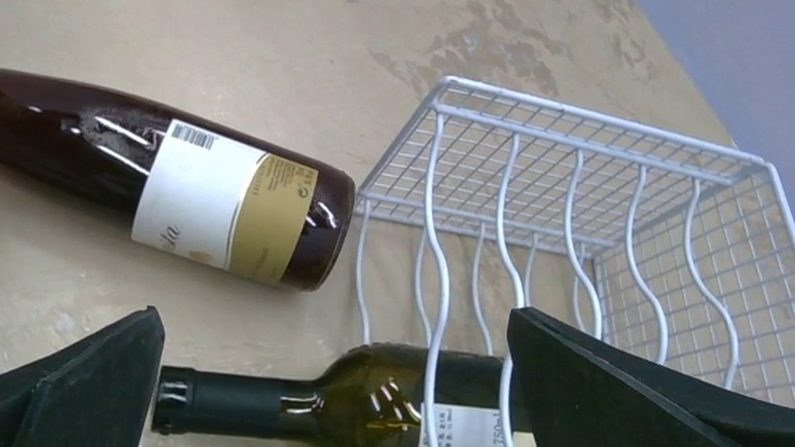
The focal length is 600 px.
1. In a left-right flipped copy of this image, is the wine bottle near (229, 201) to the right or left of the gripper?
right
2. Is it true that the wine bottle near (229, 201) is anywhere but the right half of the image?
yes
